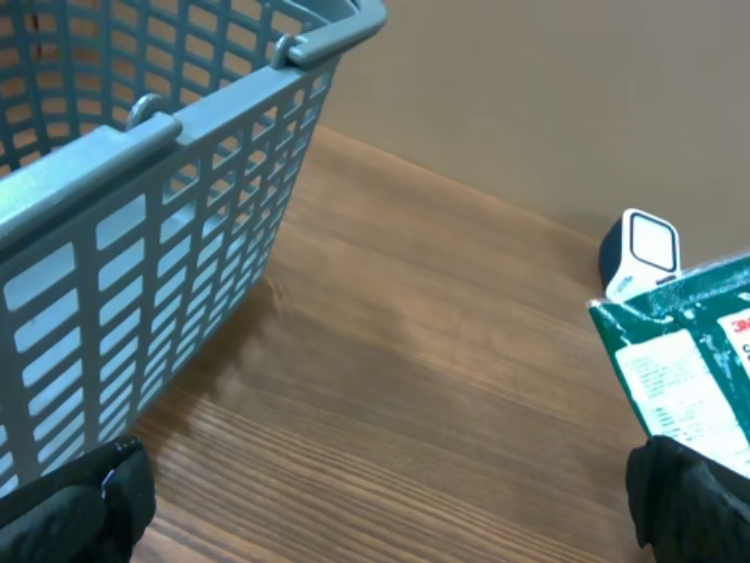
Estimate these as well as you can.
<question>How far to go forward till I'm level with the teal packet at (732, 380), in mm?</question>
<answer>204 mm</answer>
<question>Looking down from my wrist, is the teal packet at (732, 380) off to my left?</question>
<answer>No</answer>
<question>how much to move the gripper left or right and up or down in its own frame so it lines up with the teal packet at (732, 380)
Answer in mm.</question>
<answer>Right by 224 mm; down by 136 mm</answer>
